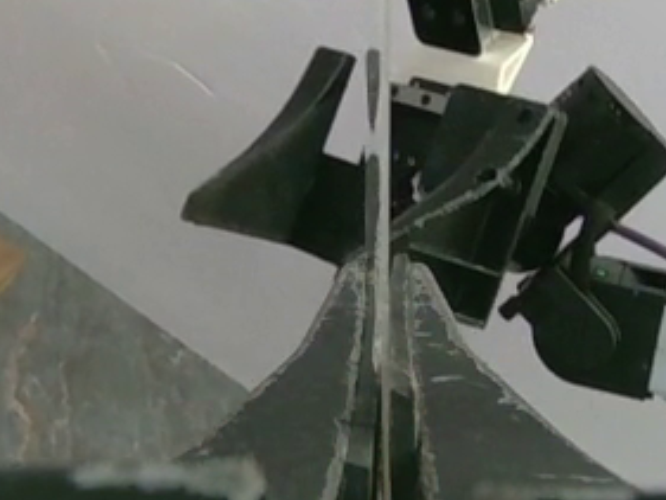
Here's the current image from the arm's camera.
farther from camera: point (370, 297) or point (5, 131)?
point (5, 131)

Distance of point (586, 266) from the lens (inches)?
20.3 inches

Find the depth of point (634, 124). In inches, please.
20.0 inches

